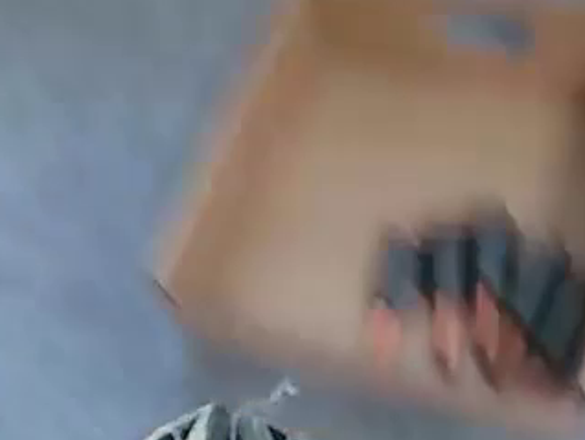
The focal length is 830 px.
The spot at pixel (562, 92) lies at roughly 42.2 cm from the camera.
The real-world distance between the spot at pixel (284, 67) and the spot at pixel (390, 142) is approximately 6.7 cm.
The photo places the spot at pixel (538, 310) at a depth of 35.7 cm.
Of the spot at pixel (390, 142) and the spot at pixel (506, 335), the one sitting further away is the spot at pixel (390, 142).
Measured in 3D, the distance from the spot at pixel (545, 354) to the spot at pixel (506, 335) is 2.0 cm.
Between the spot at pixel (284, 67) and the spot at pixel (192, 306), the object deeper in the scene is the spot at pixel (284, 67).
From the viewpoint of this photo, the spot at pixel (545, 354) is 34.7 cm away.
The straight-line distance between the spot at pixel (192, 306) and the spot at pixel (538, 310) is 15.4 cm.
